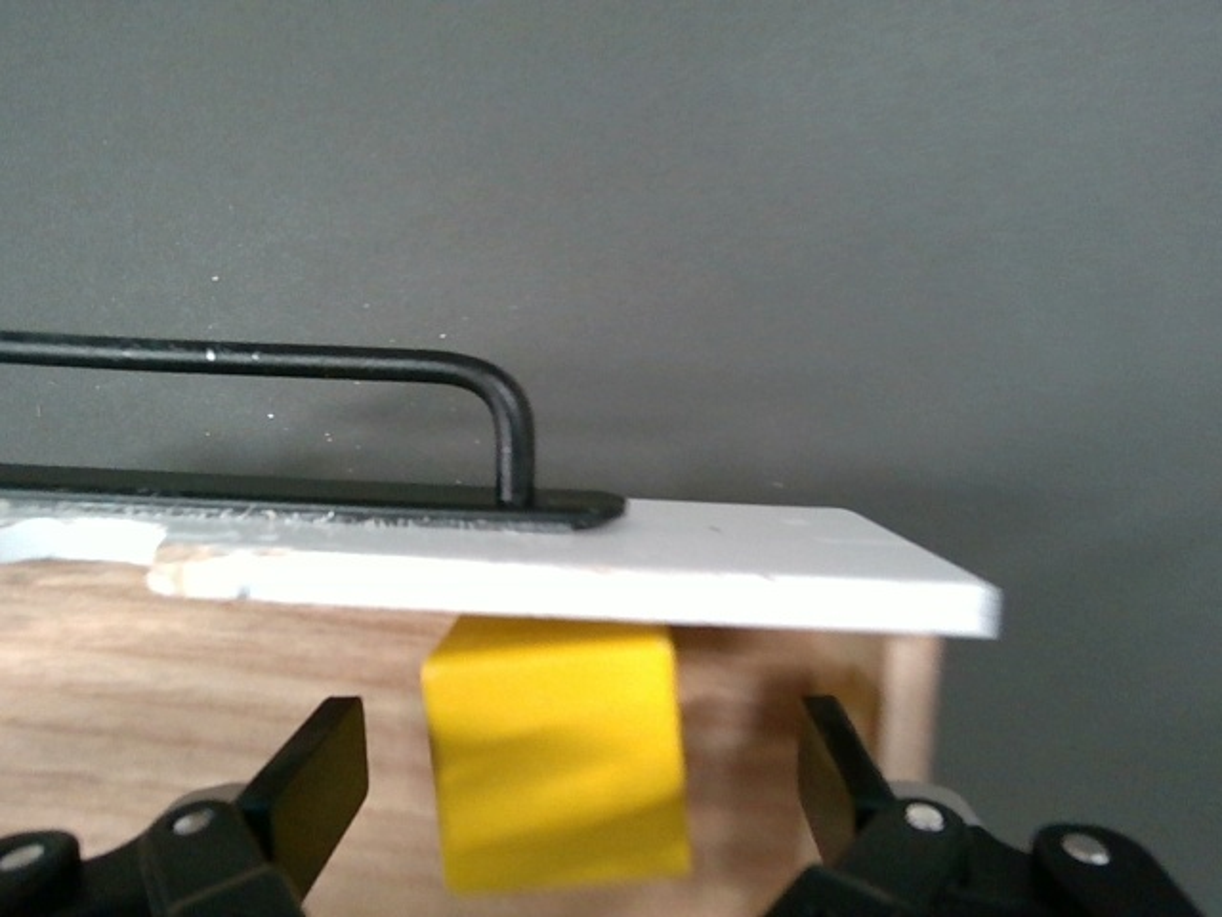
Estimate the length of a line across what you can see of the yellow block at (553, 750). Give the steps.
Physical size: about 4.9 cm
Endpoints: (432, 760), (681, 741)
Apparent size = sqrt((681 - 432)^2 + (760 - 741)^2) = 250 px
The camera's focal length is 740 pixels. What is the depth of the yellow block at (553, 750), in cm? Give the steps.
Depth = focal length * physical size / apparent size = 740 * 4.9 / 250 = 14.5 cm
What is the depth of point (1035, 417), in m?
0.30
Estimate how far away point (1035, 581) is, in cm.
31.3
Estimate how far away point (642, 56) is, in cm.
28.3
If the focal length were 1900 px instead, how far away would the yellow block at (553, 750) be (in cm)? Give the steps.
Depth = focal length * physical size / apparent size = 1900 * 4.9 / 250 = 37.2 cm
